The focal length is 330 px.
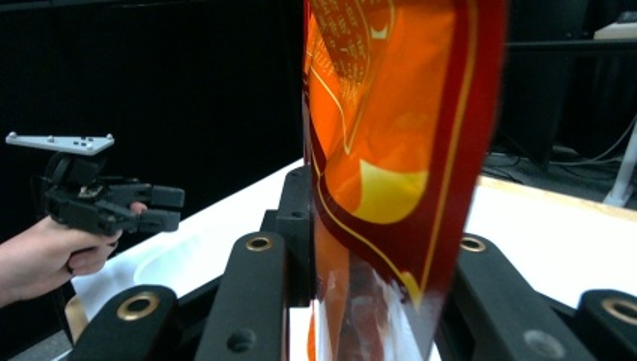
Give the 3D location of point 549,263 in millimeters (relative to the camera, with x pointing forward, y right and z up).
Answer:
(347, 248, -90)

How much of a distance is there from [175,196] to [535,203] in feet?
1.596

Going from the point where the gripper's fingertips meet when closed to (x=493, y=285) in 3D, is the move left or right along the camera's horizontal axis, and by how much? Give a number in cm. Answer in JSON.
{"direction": "right", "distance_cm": 2.4}

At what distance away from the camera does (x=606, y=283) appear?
31.6 centimetres

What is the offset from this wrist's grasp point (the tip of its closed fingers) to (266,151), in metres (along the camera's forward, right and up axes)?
(1.322, -0.233, 0.134)

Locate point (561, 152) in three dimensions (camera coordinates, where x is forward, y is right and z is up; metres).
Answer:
(1.689, 1.267, 0.143)

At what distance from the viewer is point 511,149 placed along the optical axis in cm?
180.1

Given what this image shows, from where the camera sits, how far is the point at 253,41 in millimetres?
1285

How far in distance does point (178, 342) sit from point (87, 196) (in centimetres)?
36.0

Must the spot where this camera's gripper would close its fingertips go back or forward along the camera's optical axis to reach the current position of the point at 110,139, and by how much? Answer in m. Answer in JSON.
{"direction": "forward", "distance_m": 0.263}

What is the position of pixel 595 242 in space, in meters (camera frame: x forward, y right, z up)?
(0.362, 0.311, -0.070)

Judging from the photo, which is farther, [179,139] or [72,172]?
[179,139]

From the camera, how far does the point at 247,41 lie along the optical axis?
1266 mm

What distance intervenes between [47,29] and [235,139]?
2.102 feet

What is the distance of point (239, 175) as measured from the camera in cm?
136.3

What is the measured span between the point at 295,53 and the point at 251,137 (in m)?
0.418

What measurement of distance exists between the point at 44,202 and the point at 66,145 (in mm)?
64

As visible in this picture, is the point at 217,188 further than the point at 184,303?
Yes

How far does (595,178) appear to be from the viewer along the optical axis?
152.8cm

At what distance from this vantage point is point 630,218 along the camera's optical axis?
1.273 ft

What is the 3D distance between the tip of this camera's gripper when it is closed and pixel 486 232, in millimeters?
361

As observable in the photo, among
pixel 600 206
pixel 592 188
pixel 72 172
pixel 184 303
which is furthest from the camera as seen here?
pixel 592 188

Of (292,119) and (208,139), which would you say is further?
(292,119)

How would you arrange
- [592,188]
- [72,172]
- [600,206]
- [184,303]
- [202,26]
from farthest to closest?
[592,188]
[202,26]
[600,206]
[72,172]
[184,303]

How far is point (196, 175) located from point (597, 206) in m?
1.160

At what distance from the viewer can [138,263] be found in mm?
461

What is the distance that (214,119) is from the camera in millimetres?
1243
